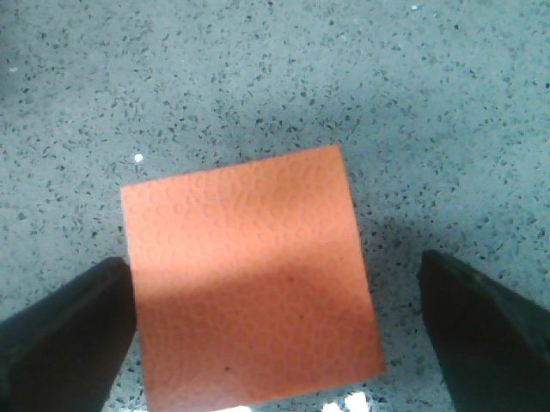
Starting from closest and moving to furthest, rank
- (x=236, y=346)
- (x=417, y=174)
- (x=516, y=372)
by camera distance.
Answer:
(x=516, y=372) → (x=236, y=346) → (x=417, y=174)

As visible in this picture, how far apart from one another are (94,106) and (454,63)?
0.15m

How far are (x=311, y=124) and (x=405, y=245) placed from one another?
62 millimetres

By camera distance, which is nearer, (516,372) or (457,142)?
(516,372)

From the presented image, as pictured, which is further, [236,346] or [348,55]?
[348,55]

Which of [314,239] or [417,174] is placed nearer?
[314,239]

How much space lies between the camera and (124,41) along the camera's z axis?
188 millimetres

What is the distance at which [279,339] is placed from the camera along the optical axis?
0.10 meters

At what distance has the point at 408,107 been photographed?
0.18 metres

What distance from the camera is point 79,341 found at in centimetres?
8.0

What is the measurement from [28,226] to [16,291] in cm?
2.5

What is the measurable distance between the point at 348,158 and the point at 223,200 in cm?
8.0

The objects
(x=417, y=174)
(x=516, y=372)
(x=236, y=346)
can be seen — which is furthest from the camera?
(x=417, y=174)

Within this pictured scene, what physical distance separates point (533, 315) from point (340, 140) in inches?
4.40

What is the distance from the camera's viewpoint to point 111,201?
17.2 centimetres

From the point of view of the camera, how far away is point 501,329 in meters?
0.08

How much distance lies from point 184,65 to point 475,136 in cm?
12.7

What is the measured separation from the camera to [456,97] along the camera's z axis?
0.18 m

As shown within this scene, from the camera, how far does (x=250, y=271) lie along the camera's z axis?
10.4 centimetres

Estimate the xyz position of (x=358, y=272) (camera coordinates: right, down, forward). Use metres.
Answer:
(0.021, 0.021, 0.105)

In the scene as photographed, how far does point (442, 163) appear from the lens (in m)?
0.17

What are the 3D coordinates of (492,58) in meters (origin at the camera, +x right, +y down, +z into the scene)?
(0.093, -0.055, 0.183)

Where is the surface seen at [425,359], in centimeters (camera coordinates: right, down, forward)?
(5.5, 6.4, 15.7)
